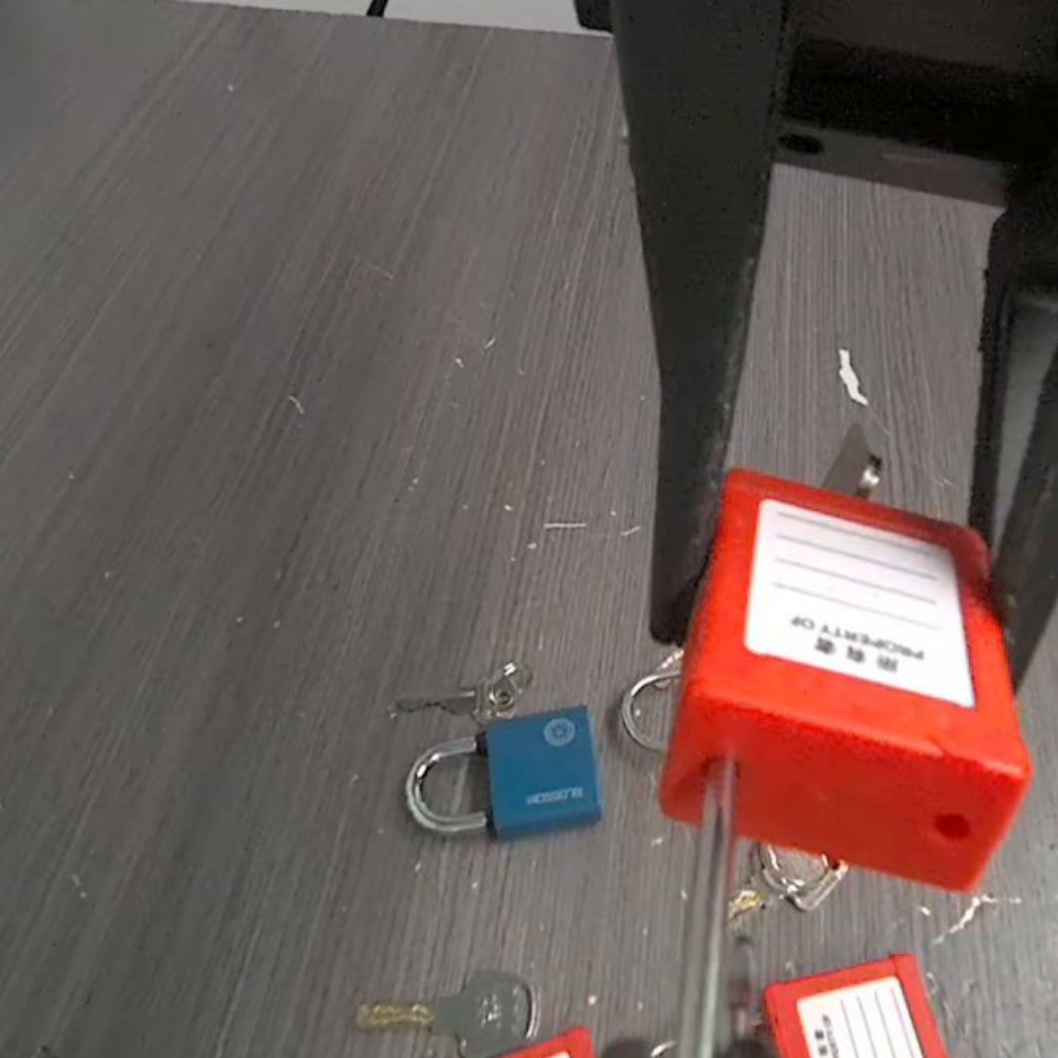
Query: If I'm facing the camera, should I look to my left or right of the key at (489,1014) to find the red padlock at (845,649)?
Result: left
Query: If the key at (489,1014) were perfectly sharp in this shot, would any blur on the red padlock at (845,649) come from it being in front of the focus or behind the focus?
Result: in front of the focus
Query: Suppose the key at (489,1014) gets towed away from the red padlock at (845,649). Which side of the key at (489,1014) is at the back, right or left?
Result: right
